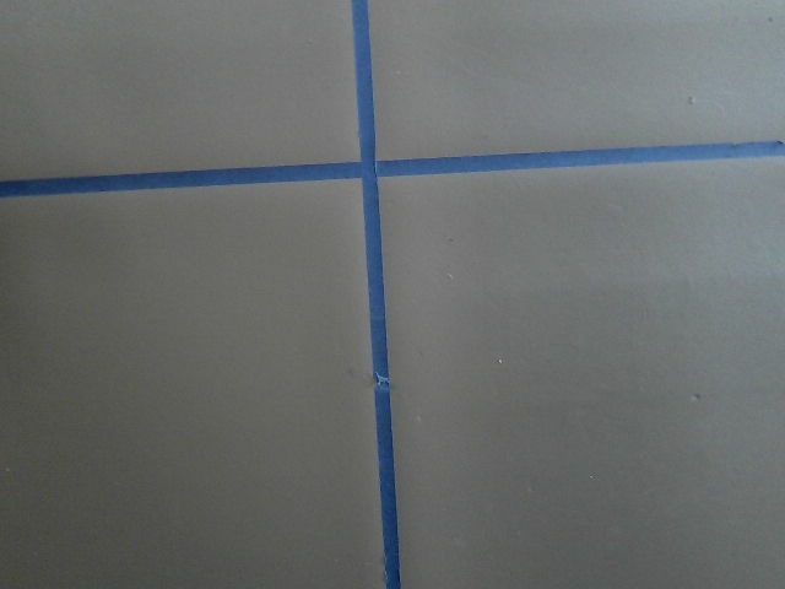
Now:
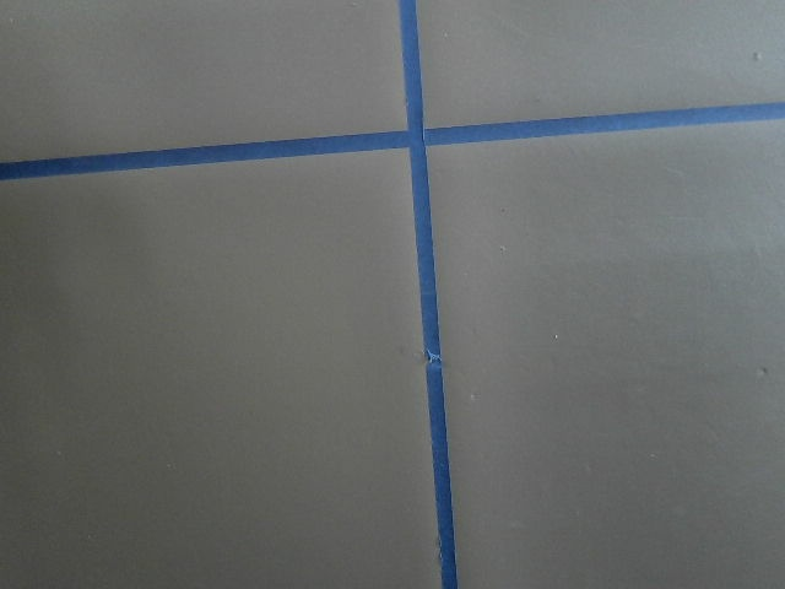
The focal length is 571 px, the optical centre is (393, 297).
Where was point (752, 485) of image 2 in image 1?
[686, 506]
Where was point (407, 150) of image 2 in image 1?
[360, 180]
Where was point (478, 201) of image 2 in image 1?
[427, 231]
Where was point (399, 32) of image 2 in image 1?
[353, 68]
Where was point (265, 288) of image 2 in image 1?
[219, 310]
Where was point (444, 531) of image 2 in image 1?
[390, 549]
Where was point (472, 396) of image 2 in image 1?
[419, 418]
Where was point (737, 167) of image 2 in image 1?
[672, 204]
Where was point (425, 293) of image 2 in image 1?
[374, 318]
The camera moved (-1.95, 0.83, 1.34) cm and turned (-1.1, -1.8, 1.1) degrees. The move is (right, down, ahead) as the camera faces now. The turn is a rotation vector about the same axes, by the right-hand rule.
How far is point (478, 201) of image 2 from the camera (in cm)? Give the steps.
In image 1: (427, 231)
Lens distortion: small
With the camera's turn undone = (427, 231) rotated by (1.1, 1.8, -1.1) degrees = (444, 219)
Parallax in x = 444 - 478 = -34 px
Pixels from centre = 444 - 393 = 51 px
Depth = (focal length × move right - pixels from centre × move ahead) / parallax = (571 × (-1.95) - 51 × 1.34) / (-34) = (-1113.45 - 68.34) / (-34) = -1181.79 / (-34) = 34.8 cm
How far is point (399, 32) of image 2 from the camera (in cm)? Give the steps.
In image 1: (353, 68)
Lens distortion: small
With the camera's turn undone = (353, 68) rotated by (1.1, 1.8, -1.1) degrees = (366, 56)
Parallax in x = 366 - 399 = -33 px
Pixels from centre = 366 - 393 = -27 px
Depth = (focal length × move right - pixels from centre × move ahead) / parallax = (571 × (-1.95) - (-27) × 1.34) / (-33) = (-1113.45 - (-36.18)) / (-33) = -1077.27 / (-33) = 32.6 cm
